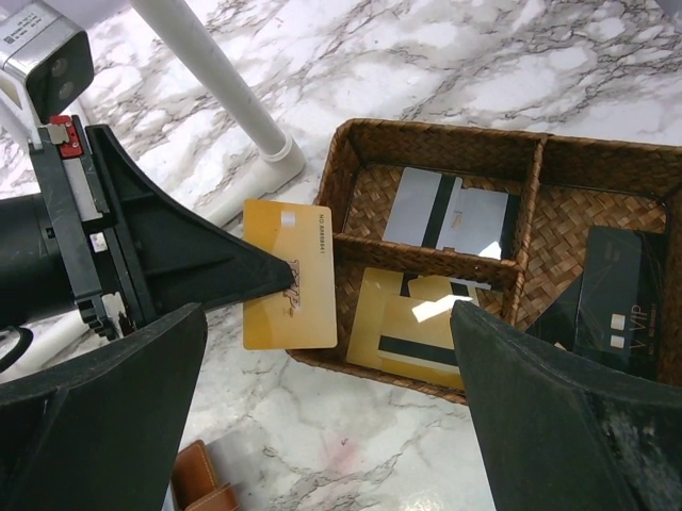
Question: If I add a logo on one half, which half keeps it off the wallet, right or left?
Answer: Right

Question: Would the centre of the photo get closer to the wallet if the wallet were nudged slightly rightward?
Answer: Yes

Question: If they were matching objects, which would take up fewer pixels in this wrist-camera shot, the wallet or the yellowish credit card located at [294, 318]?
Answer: The wallet

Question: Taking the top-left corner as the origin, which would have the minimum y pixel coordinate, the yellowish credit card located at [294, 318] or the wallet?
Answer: The yellowish credit card

